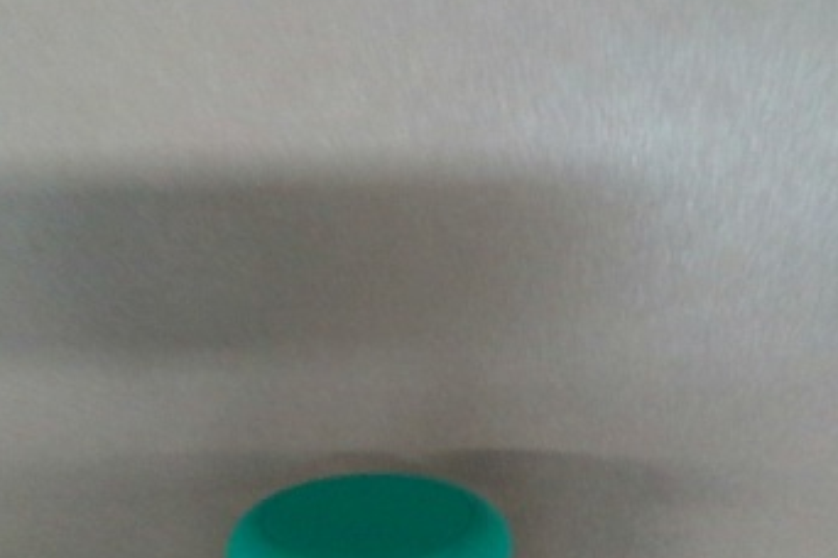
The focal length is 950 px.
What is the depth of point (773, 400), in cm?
15.7
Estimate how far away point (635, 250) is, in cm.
15.3
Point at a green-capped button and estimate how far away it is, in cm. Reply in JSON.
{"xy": [368, 554], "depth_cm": 12.1}
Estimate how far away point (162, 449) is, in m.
0.163
